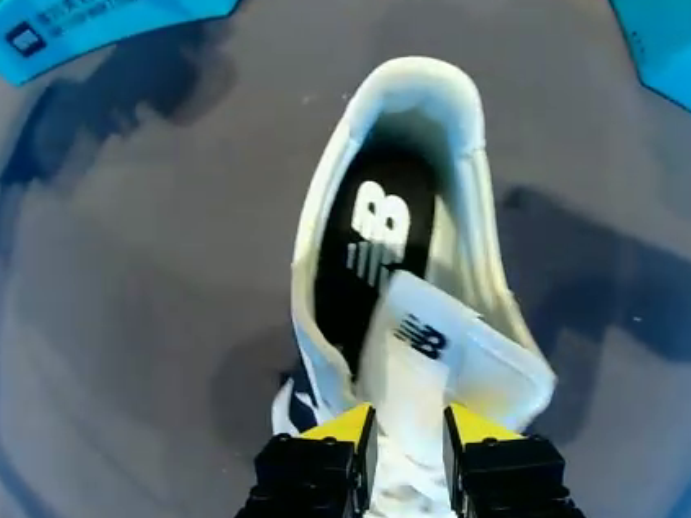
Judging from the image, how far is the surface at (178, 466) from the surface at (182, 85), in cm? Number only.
28.8
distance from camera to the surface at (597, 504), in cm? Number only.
18.2
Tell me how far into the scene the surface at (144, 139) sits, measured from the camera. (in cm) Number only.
22.8
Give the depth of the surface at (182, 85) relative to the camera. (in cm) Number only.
23.3
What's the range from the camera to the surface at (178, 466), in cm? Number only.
20.1
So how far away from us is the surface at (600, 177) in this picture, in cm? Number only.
21.4
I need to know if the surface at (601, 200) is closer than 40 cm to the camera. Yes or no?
yes
